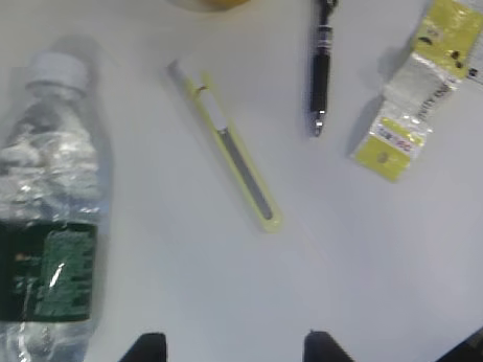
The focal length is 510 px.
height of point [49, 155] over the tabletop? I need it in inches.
1.8 inches
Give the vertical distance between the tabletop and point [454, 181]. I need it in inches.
0.0 inches
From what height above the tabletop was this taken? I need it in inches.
13.4 inches
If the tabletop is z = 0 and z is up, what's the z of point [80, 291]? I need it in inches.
1.8 inches
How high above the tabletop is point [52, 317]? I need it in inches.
2.2 inches
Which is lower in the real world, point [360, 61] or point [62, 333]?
point [360, 61]
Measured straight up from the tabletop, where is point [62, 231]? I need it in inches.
2.2 inches
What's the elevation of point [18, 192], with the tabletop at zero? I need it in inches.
2.1 inches
